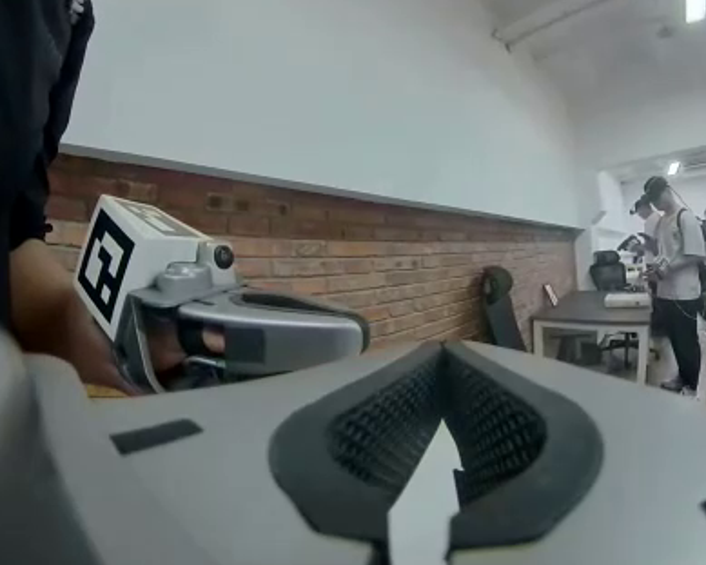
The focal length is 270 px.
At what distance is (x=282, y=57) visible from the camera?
2.075ft

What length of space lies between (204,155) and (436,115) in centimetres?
88.1

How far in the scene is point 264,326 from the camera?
0.156 meters

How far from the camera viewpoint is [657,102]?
49.26 inches

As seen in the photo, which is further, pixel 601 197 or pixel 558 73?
pixel 601 197

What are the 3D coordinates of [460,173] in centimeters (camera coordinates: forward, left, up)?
(105.2, -44.9, 46.2)

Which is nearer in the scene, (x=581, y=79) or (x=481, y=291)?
(x=481, y=291)

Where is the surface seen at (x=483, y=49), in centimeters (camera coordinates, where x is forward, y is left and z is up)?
(114.6, -72.4, 140.5)

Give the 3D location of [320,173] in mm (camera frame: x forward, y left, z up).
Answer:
(740, 101, 294)

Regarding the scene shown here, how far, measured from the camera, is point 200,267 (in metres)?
0.184

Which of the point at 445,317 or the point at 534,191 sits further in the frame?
the point at 534,191

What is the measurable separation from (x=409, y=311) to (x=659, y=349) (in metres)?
2.954

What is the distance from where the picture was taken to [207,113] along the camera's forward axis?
1.880 ft

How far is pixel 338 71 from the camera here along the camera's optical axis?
0.723m

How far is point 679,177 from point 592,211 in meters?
4.078

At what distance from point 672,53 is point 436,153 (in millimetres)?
3245

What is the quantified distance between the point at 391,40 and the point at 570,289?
108.37 inches

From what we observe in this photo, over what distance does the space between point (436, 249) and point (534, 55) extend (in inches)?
88.76

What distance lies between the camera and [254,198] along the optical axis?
79.3 cm

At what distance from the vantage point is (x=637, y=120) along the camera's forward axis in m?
1.500

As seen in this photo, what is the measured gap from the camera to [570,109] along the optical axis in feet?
6.817
